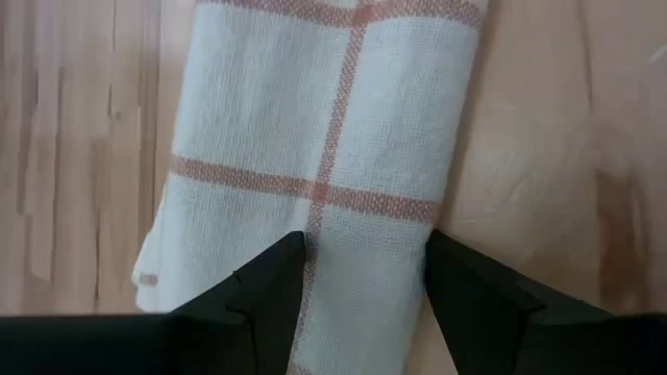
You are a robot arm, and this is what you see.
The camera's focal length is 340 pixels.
Operator: Would the cloth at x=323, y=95 remain out ahead of the end effector after it moves 5.3 cm forward?
Robot: no
Operator: Check whether the cloth lies right of the TCP.
Robot: no
Operator: in gripper frame, up/down to the cloth in cm?
Robot: up: 4.7 cm
